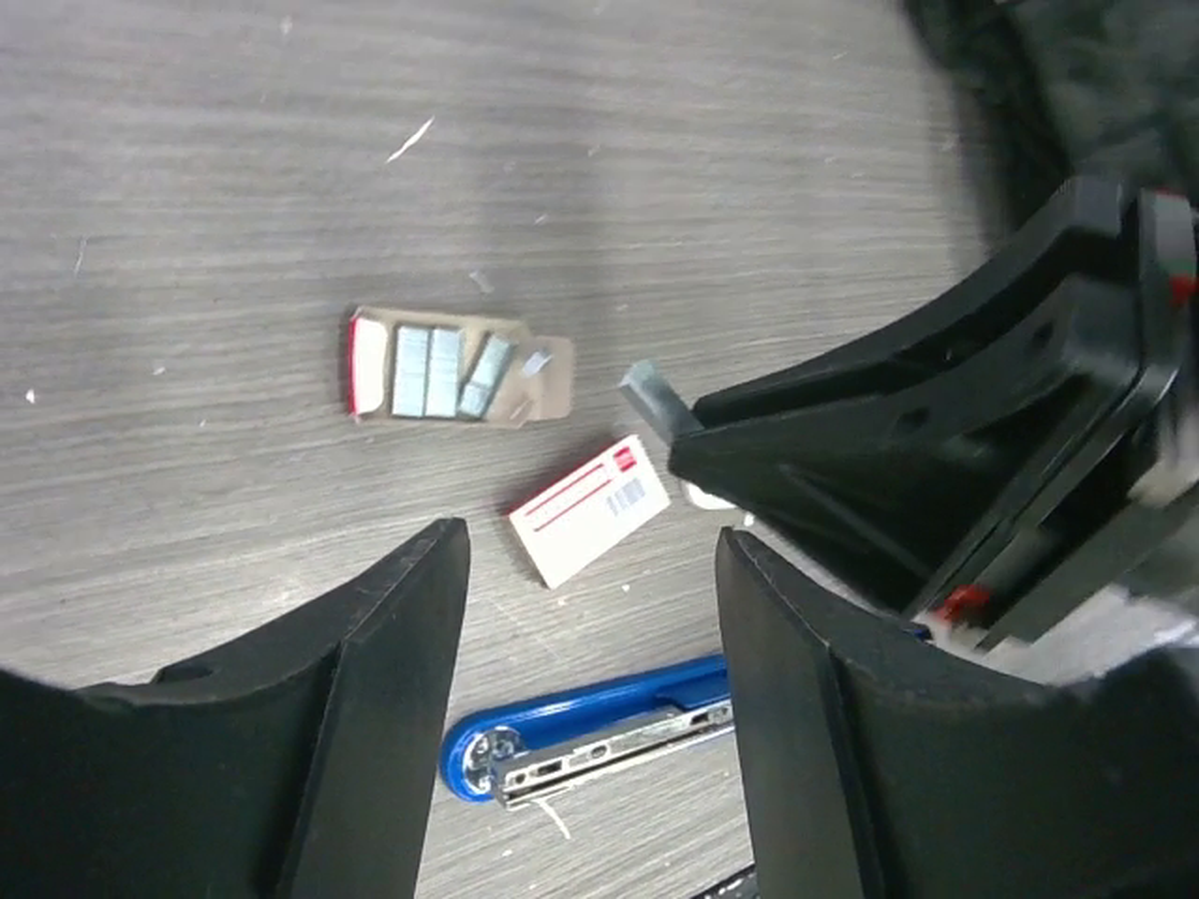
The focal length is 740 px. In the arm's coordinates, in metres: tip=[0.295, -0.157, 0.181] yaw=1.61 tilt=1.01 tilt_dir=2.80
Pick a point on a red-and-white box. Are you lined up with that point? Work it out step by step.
Red-and-white box: pixel (576, 519)
Going straight down, the gripper lands at: (381, 501)
Offset right in the image ~ 0.078 m
Offset up in the image ~ -0.009 m
Image right, in the arm's axes = (cos(yaw), sin(yaw)) = (cos(1.61), sin(1.61)) = (-0.039, 0.999)
Image up, in the arm's axes = (-sin(yaw), cos(yaw)) = (-0.999, -0.039)
Move = offset right * image right + offset up * image up = 0.078 * (-0.039, 0.999) + (-0.009) * (-0.999, -0.039) = (0.006, 0.078) m
Target = tip + move = (0.295, -0.157) + (0.006, 0.078) = (0.301, -0.079) m
Distance to move = sqrt(0.006**2 + 0.078**2) = 0.078 m
Lined up (within 0.02 m)? 0.078 >= 0.02, so no
